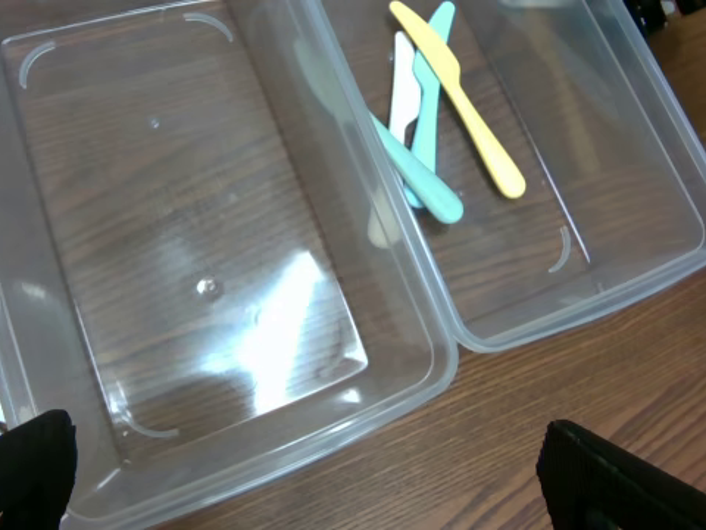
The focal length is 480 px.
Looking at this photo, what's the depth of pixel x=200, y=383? 28.2cm
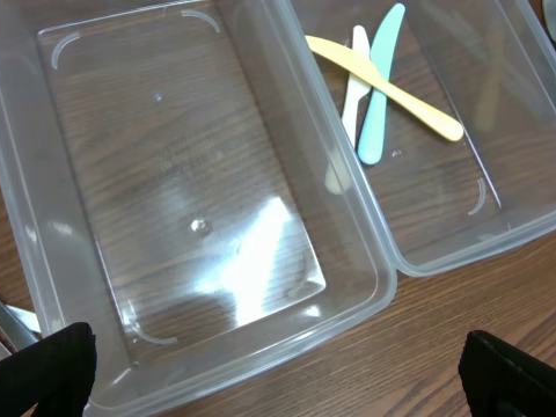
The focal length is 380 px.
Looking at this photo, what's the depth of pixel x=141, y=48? 33.2cm
